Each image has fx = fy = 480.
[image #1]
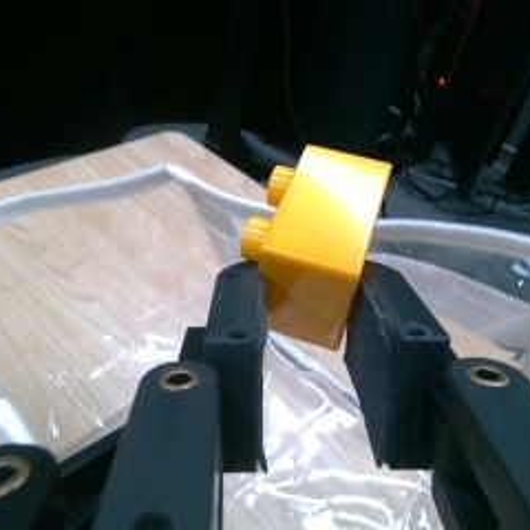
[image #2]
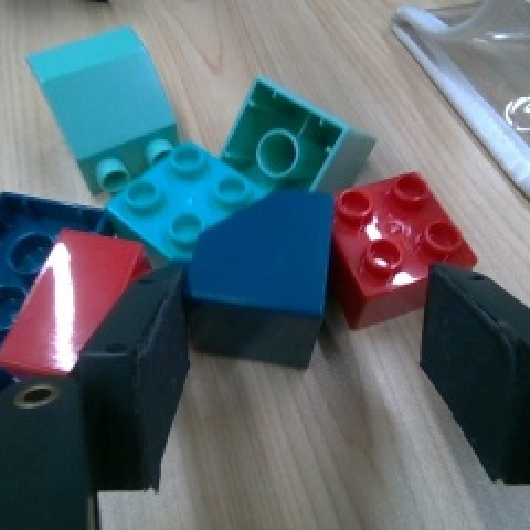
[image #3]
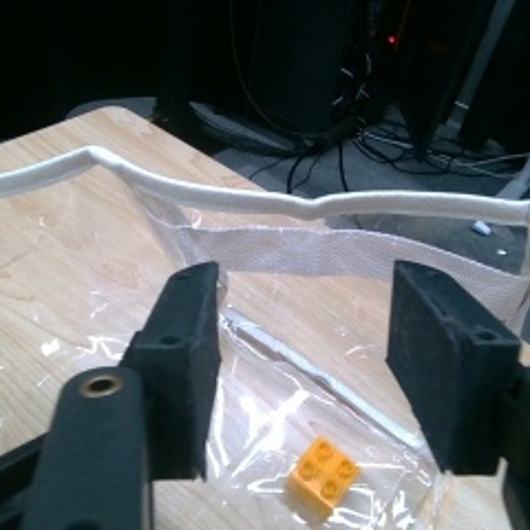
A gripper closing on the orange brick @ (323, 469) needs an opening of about 3 centimetres.
